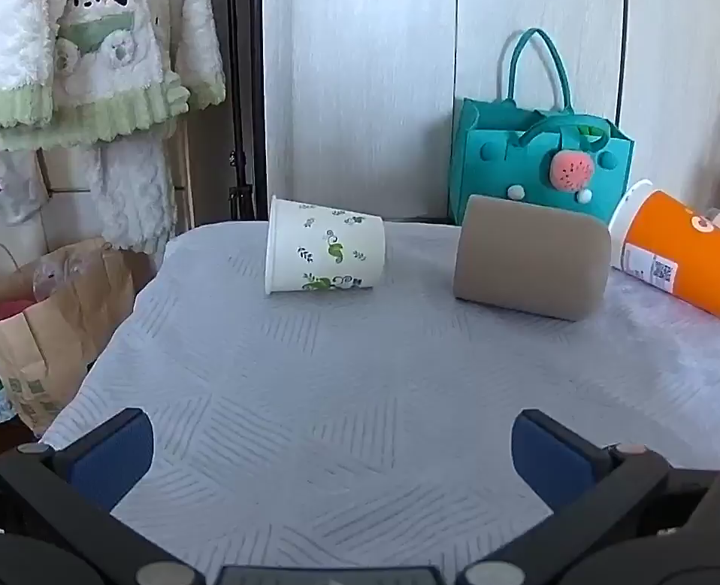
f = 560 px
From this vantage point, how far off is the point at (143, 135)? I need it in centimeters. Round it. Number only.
91
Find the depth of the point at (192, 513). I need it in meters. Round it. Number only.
0.22
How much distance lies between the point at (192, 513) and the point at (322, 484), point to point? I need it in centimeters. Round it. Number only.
6
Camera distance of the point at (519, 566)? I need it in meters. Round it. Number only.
0.06
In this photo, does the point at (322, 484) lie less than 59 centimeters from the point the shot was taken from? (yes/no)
yes
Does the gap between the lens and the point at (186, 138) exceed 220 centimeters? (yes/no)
no
